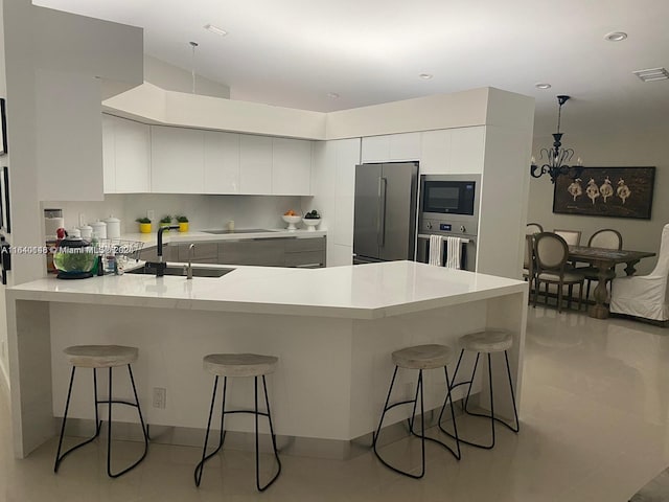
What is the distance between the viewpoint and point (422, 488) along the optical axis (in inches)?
99.9

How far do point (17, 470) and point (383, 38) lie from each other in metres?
4.36

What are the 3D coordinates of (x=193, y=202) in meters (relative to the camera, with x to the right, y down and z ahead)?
(-1.71, -0.59, 6.16)

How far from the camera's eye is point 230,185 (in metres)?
5.90

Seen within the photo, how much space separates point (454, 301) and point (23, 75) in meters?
2.66

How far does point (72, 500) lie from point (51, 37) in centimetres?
243

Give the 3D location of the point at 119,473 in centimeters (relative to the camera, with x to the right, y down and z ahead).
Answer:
(-109, 113, 257)

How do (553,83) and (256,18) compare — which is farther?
(553,83)

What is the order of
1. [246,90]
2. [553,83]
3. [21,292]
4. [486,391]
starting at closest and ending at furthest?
1. [21,292]
2. [486,391]
3. [553,83]
4. [246,90]

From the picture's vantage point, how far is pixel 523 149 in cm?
486

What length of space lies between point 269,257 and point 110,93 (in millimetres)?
2980

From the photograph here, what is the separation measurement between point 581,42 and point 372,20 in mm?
1917

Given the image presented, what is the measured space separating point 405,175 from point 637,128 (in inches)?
196

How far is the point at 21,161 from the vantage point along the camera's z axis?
2.80 metres

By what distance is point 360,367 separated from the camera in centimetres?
276

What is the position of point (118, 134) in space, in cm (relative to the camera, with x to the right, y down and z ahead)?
(-202, -109, 474)

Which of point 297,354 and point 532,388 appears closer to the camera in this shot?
point 297,354

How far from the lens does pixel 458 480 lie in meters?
2.62

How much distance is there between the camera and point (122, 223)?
549 centimetres

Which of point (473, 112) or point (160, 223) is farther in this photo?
point (160, 223)

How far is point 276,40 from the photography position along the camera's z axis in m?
5.05

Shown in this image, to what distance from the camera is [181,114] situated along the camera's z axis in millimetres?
5316

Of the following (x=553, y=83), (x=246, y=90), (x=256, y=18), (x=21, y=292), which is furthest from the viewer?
(x=246, y=90)
